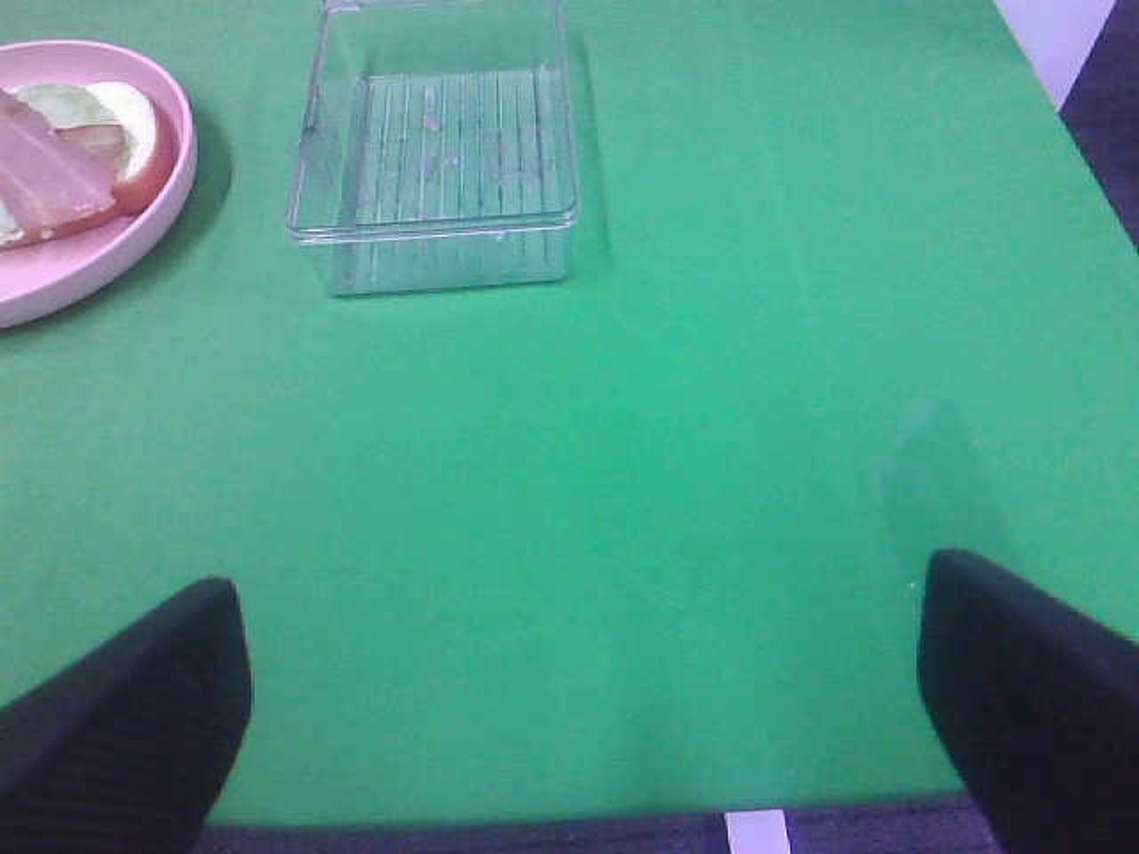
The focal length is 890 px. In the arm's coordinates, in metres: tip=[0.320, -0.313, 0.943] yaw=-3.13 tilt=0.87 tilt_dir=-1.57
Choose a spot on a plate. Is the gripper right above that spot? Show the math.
Plate: at (54, 274)
Going straight down, the gripper lands at: (543, 790)
Offset right in the picture ~ -0.240 m
Offset up in the picture ~ 0.236 m
Picture right, in the arm's axes = (cos(yaw), sin(yaw)) = (cos(-3.13), sin(-3.13)) = (-1.000, -0.012)
Picture up, in the arm's axes = (-sin(yaw), cos(yaw)) = (0.012, -1.000)
Move = offset right * picture right + offset up * picture up = -0.240 * (-1.000, -0.012) + 0.236 * (0.012, -1.000) = (0.243, -0.233) m
Target = tip + move = (0.320, -0.313) + (0.243, -0.233) = (0.563, -0.546) m
Distance to move = sqrt(0.243**2 + (-0.233)**2) = 0.337 m
Lined up (within 0.02 m)? 0.337 >= 0.02, so no
